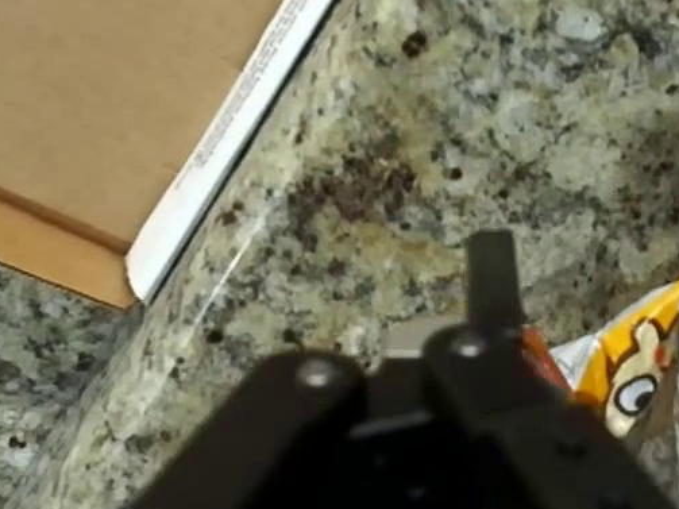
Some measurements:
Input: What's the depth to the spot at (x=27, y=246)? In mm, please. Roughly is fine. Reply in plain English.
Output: The distance from the camera to the spot at (x=27, y=246) is 365 millimeters.
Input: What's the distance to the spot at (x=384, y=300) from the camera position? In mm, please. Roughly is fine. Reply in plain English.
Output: Seen from the camera, the spot at (x=384, y=300) lies at a depth of 296 millimeters.
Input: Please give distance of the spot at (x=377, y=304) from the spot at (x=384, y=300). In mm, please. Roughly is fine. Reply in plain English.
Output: The actual distance between the spot at (x=377, y=304) and the spot at (x=384, y=300) is close to 2 millimeters.
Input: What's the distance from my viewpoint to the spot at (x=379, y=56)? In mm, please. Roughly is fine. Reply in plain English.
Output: The spot at (x=379, y=56) is at a depth of 269 millimeters.
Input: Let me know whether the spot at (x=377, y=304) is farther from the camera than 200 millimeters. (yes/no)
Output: Yes.
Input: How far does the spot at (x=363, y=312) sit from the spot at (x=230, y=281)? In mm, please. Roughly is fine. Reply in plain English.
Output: From the spot at (x=230, y=281) to the spot at (x=363, y=312) it is 40 millimeters.
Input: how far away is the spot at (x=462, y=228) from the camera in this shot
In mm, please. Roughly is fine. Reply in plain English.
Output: From the lens, the spot at (x=462, y=228) is about 294 millimeters away.
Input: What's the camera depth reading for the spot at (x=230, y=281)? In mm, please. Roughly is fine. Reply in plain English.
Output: Measured from the camera, the spot at (x=230, y=281) is 286 millimeters away.
